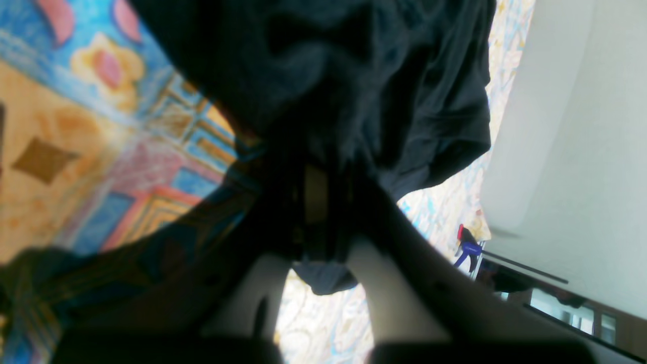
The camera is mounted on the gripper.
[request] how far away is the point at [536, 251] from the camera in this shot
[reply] Looks like 23.8 inches.
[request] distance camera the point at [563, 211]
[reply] I'd estimate 21.6 inches.
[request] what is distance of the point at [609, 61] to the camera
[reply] That's 17.5 inches.
